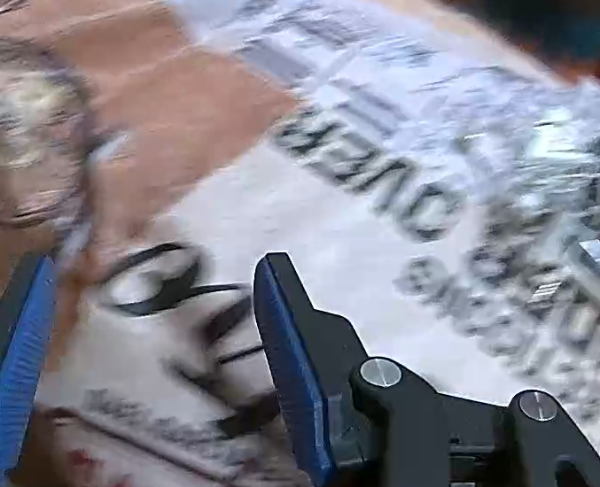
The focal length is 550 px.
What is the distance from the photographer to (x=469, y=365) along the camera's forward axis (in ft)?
0.853

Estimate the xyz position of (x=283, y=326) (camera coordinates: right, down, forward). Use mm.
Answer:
(-3, 15, 100)

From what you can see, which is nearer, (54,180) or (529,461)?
(529,461)

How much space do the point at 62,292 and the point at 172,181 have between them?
94 mm

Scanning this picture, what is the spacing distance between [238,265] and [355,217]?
0.070m

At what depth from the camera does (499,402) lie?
0.821 ft

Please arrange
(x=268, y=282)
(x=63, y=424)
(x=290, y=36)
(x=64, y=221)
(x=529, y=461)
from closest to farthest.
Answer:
(x=529, y=461) → (x=268, y=282) → (x=63, y=424) → (x=64, y=221) → (x=290, y=36)

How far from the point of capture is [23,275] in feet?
0.324

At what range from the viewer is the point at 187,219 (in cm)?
29.2

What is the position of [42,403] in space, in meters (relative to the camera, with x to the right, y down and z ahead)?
(-0.142, 0.099, 0.285)

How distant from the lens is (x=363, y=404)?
8.3 centimetres

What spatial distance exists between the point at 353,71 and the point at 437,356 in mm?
208

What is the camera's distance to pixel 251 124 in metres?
0.336

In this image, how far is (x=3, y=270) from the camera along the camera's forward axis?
0.313 meters

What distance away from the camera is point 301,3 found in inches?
16.23

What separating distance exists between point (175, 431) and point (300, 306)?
197 millimetres

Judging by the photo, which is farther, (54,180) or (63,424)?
(54,180)

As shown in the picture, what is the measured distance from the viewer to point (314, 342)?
9.5 centimetres

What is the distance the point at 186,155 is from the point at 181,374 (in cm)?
12.9

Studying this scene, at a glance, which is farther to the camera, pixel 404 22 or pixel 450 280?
pixel 404 22

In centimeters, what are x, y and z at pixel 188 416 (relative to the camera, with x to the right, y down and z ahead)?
(-5.3, 9.2, 27.3)

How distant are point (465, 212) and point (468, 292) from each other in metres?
0.051

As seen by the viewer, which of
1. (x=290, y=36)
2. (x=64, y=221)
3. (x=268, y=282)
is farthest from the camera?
(x=290, y=36)
